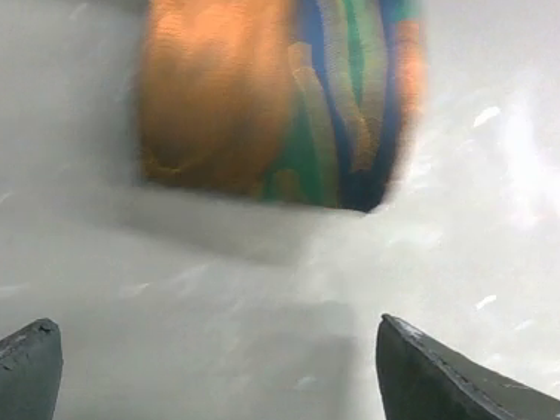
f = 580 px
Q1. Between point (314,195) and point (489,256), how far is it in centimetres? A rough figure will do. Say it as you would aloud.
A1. seven centimetres

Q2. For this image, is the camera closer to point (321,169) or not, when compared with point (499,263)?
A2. yes

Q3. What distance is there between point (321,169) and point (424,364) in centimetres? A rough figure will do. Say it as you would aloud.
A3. four centimetres

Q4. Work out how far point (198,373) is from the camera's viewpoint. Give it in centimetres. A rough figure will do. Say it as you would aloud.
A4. fifteen centimetres

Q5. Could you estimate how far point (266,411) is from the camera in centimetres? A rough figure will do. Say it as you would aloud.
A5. sixteen centimetres

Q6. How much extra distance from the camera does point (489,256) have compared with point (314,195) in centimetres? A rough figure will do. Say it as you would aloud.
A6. four centimetres

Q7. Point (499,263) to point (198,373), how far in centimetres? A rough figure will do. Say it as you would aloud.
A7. nine centimetres

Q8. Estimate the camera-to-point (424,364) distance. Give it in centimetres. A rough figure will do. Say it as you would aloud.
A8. twelve centimetres

